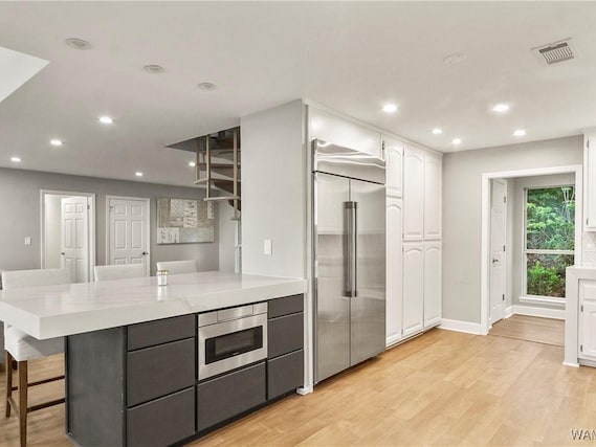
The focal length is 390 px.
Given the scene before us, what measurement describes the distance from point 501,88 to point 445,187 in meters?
2.49

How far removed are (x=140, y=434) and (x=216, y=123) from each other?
270cm

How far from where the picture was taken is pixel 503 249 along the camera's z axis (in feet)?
19.3

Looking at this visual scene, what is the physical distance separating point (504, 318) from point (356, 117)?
409cm

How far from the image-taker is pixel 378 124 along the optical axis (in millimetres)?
3976

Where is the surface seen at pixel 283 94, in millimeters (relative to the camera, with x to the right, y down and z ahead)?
(-117, -1005, 3056)

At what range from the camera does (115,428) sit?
208 centimetres

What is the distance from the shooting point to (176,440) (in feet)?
7.44

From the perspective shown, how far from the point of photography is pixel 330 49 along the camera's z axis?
2307 mm

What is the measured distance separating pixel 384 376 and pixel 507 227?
3.78m

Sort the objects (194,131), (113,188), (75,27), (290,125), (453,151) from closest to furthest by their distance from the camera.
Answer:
(75,27) < (290,125) < (194,131) < (453,151) < (113,188)

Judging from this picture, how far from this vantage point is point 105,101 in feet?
10.2

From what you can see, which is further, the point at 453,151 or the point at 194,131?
the point at 453,151

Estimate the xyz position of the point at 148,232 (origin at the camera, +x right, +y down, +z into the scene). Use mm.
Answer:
(-3145, 198, 8108)

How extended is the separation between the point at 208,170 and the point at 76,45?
2.03 metres

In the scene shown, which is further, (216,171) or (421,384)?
(216,171)

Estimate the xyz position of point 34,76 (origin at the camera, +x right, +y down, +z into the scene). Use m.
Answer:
(-1.78, -0.99, 2.57)

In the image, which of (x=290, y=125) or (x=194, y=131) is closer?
(x=290, y=125)

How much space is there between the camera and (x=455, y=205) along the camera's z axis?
528 cm

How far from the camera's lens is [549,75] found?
108 inches

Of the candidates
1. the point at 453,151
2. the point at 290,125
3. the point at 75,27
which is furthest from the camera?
the point at 453,151

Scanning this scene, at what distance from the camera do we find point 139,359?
2.11 m

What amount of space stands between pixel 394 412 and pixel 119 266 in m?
2.75
